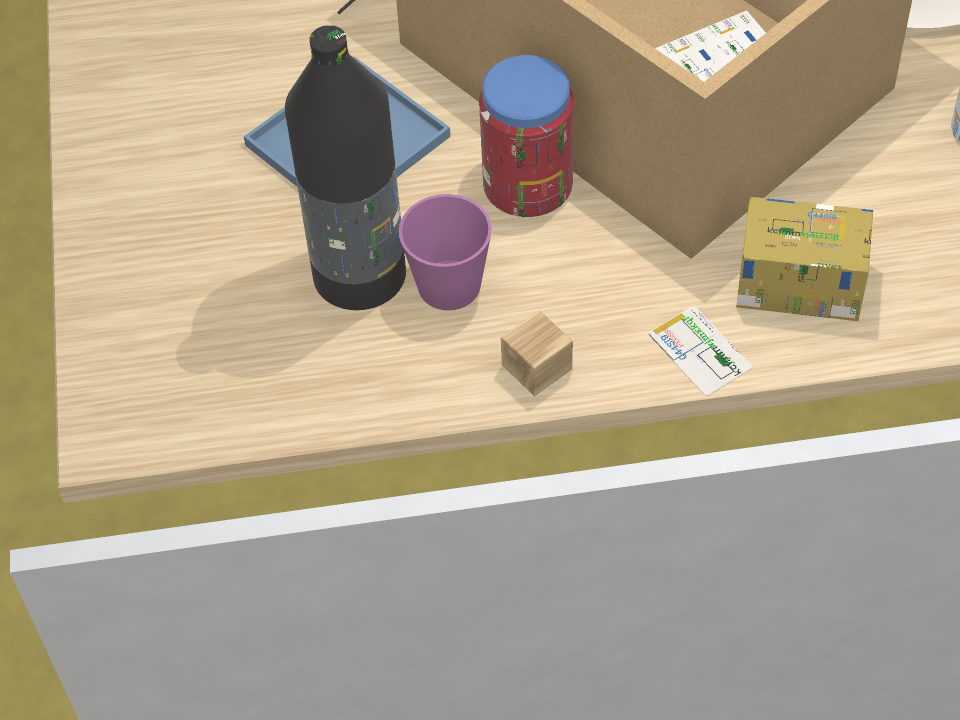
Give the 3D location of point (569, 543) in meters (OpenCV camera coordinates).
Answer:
(0.073, 0.149, 1.614)

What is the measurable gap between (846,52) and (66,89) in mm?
778

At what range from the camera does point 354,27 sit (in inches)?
80.56

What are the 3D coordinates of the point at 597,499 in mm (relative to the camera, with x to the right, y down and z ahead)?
(93, 110, 1564)

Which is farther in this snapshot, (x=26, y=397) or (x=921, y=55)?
(x=26, y=397)

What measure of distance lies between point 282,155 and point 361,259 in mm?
220

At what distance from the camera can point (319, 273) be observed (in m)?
1.815

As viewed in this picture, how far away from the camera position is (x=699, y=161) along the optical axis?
5.725 ft

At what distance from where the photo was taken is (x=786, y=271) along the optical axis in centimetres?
176.9

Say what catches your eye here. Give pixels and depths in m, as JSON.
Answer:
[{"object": "jar", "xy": [526, 135], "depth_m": 1.792}, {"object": "cup", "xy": [446, 242], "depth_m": 1.846}]

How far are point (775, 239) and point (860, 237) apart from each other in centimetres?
7.6

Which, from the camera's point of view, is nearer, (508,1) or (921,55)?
(508,1)

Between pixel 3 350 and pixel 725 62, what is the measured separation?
1.387 m

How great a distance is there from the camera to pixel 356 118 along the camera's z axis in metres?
1.642

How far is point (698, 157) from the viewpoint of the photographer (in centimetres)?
174.2

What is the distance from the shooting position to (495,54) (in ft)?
6.228

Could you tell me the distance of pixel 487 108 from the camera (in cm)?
179.9
